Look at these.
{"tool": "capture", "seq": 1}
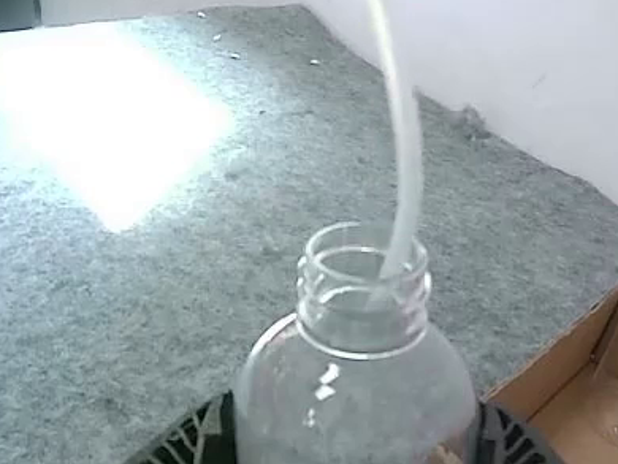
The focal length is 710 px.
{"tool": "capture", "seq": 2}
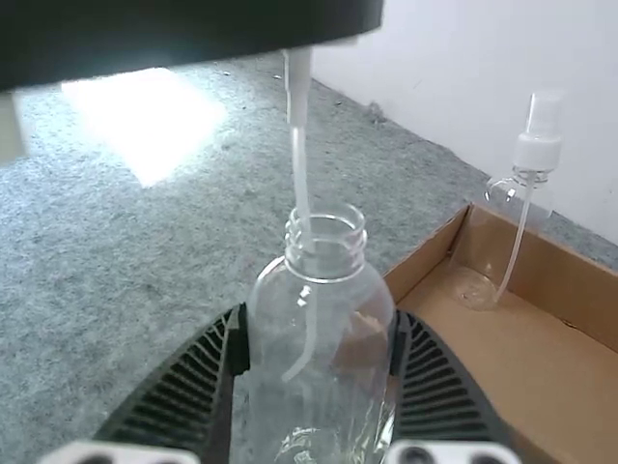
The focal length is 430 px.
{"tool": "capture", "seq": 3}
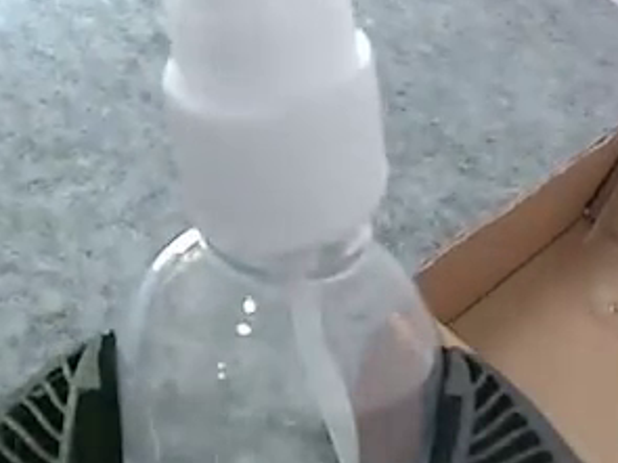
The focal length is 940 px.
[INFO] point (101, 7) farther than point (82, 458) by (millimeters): 261
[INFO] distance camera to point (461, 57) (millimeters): 437
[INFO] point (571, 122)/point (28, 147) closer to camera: point (28, 147)
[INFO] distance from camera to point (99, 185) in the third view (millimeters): 307
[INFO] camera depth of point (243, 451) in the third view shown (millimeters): 113
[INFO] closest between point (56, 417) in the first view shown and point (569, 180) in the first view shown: point (56, 417) in the first view shown
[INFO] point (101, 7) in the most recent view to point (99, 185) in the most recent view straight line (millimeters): 102
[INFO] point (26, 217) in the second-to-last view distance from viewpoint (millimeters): 321
